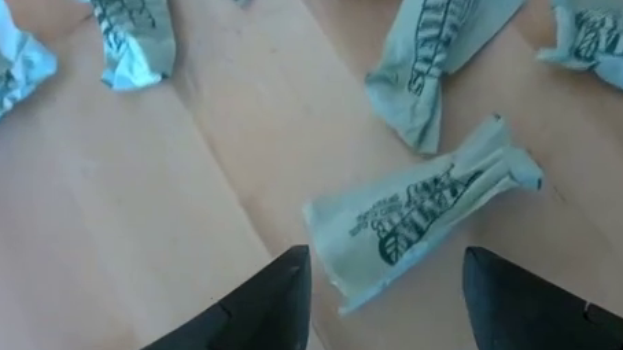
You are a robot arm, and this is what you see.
camera depth of the surface at (553,85):
4.5 inches.
the surface at (125,118) camera depth:
5.4 inches.
the surface at (99,78)–the surface at (335,26) distance:
2.9 inches.
the surface at (99,78) depth (from camera):
5.6 inches.
deeper of the surface at (121,304) and the surface at (622,339):
The surface at (121,304).
the surface at (335,26) depth from viewpoint:
5.2 inches.
the surface at (356,310) observed depth:
4.5 inches.
